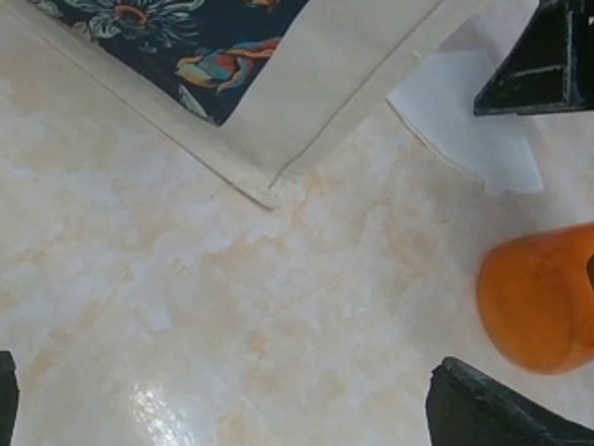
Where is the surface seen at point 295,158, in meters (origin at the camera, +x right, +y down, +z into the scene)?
(-0.002, -0.034, 0.391)

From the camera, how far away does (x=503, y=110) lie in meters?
0.50

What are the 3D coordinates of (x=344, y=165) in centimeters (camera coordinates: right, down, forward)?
(2.8, -3.5, 44.9)

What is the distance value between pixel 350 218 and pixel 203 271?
0.10m

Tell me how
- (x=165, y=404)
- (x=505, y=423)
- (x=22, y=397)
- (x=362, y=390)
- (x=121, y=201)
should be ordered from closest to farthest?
(x=505, y=423), (x=22, y=397), (x=165, y=404), (x=121, y=201), (x=362, y=390)

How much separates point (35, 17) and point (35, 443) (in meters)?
0.22

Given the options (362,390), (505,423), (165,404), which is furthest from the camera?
(362,390)

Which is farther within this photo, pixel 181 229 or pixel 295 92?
pixel 181 229

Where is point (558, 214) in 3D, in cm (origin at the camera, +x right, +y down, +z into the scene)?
(18.3, -0.5, 53.1)

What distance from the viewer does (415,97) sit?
503mm

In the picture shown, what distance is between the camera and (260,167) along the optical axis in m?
0.40

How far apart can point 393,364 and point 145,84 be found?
209mm

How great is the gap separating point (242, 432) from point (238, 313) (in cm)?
6.2

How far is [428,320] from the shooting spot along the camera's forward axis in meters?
0.43

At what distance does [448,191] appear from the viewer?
48.5 cm

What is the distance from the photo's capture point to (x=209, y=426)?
0.34m

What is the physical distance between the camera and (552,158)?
21.72 inches

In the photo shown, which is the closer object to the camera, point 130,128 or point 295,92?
point 295,92

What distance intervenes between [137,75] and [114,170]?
0.06 meters

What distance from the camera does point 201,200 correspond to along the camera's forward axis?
15.31 inches

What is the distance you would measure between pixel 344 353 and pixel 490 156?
20.0 centimetres

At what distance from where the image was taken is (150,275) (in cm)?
35.6

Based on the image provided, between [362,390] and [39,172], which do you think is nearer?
[39,172]
